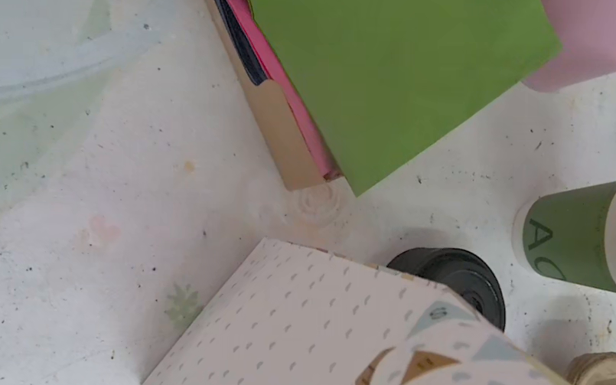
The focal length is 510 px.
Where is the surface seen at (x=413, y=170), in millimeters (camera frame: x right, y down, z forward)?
(81, -15, 390)

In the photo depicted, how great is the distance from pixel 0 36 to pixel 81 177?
0.251 feet

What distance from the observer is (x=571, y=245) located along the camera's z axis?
1.205ft

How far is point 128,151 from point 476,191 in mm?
264

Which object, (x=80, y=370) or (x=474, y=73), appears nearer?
(x=80, y=370)

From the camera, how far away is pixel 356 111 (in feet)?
1.006

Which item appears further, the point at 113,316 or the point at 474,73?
the point at 474,73

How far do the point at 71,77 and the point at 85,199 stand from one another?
6.2 centimetres

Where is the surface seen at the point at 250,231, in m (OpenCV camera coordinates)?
(-0.036, 0.025, 0.335)

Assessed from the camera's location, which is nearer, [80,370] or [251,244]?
[80,370]

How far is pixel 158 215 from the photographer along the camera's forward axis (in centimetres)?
31.3

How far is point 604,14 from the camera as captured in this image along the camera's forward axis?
35.1 cm

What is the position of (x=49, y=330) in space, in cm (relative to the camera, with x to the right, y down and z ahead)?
(-13.9, 7.1, 28.7)

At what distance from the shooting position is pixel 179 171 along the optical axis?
1.051ft

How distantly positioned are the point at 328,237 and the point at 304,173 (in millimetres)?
63

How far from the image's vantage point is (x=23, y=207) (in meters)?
0.286

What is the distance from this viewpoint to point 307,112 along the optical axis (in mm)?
297

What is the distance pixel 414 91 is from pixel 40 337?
0.828ft

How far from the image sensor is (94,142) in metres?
0.303

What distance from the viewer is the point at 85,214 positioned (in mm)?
298

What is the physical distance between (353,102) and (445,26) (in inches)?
3.61
